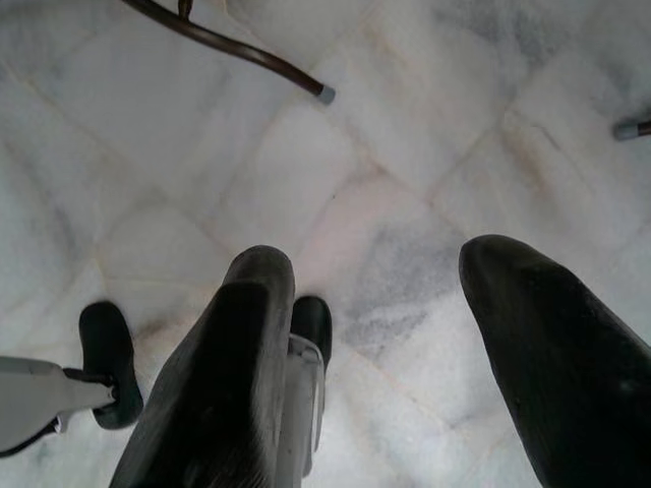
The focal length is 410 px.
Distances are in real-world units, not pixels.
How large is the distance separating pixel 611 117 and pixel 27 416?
2.849 ft

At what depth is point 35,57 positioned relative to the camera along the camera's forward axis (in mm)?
675

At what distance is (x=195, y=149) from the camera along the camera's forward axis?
0.660 metres

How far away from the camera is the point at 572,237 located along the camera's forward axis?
0.640 m

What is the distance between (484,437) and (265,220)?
1.575 ft

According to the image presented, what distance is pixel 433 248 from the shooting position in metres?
0.634

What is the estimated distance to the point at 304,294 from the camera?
0.636 meters

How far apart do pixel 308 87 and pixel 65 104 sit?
412 millimetres

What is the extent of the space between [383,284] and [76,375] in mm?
431

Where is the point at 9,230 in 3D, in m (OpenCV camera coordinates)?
(-0.508, -0.010, 0.654)

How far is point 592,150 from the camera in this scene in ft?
2.128

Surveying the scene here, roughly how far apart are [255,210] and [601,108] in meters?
0.584

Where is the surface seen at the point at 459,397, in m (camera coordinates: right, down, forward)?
(0.211, 0.248, 0.621)

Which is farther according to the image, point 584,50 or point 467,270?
point 584,50

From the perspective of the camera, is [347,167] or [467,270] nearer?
[467,270]

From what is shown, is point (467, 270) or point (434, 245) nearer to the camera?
point (467, 270)

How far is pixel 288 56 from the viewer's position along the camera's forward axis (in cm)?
66.5

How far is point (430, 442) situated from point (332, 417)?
0.157m

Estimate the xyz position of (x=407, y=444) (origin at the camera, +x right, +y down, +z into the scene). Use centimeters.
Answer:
(13.1, 32.2, 62.0)

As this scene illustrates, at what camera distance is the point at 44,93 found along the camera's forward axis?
0.671 meters

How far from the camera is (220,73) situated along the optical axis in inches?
26.18
